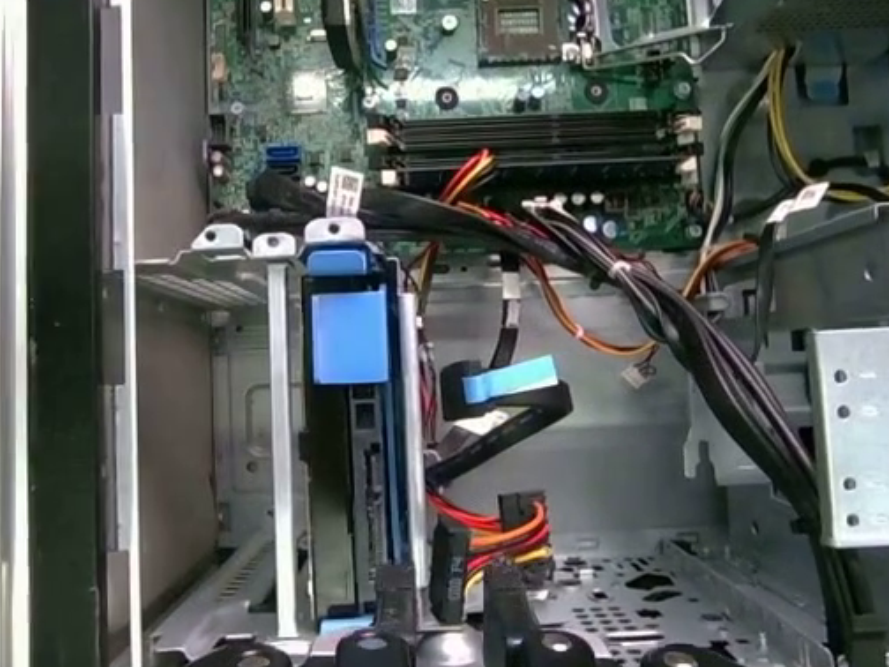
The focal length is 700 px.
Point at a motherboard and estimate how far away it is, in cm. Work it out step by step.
Location: (401, 30)
Edge pixels: (210, 69), (697, 69)
Apparent size = 697 - 210 = 487 px
True size ≈ 24.3 cm
Distance from the camera = focal length · true size / apparent size = 700 · 24.3 / 487 = 34.9 cm
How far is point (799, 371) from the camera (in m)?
0.34
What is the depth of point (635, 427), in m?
0.35
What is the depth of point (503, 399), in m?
0.18
